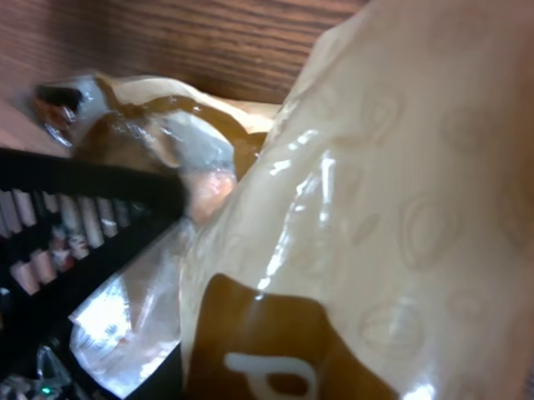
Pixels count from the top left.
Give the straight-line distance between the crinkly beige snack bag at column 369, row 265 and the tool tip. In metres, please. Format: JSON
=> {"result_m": 0.036}
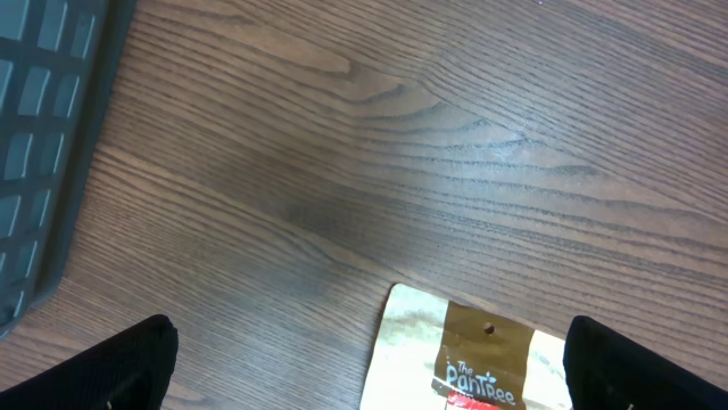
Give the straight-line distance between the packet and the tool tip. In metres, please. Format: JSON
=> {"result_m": 0.217}
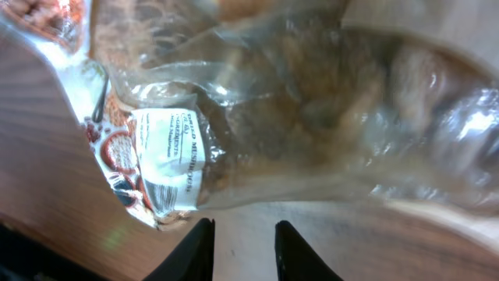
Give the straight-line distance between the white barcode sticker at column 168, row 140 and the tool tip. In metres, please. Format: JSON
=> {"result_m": 0.047}
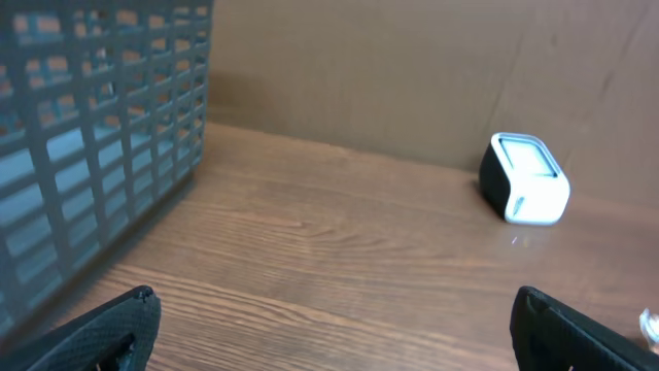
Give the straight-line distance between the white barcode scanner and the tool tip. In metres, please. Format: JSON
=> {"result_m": 0.440}
